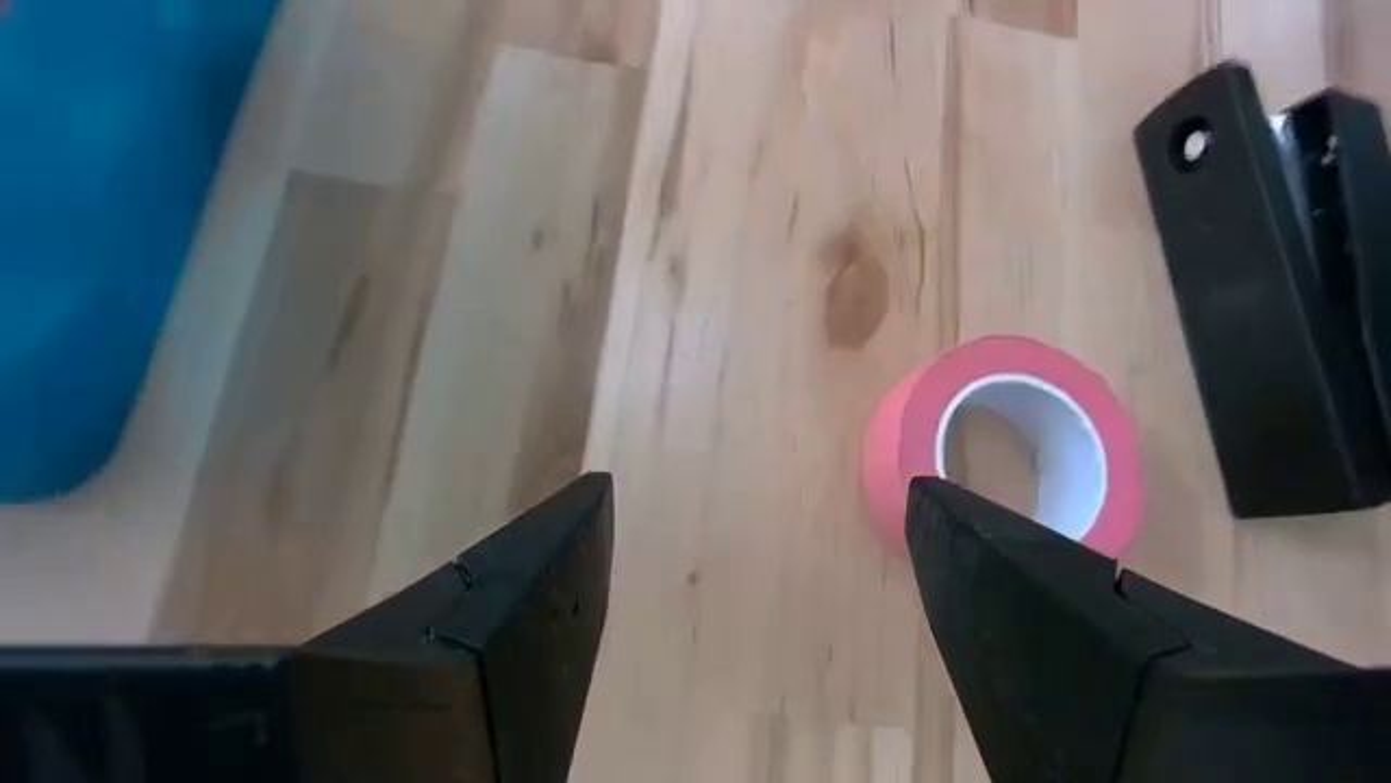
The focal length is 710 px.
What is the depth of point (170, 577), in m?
0.157
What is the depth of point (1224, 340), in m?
0.193
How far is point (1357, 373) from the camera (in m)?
0.173
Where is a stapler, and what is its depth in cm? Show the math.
Location: (1274, 283)
Opposite edges: (1241, 67), (1356, 509)
Apparent size = √((1356 - 1241)² + (509 - 67)²) = 457 px
Real size ≈ 12.0 cm
Distance = focal length × real size / apparent size = 710 × 12.0 / 457 = 18.6 cm
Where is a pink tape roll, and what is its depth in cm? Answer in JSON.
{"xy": [1009, 444], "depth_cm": 19.1}
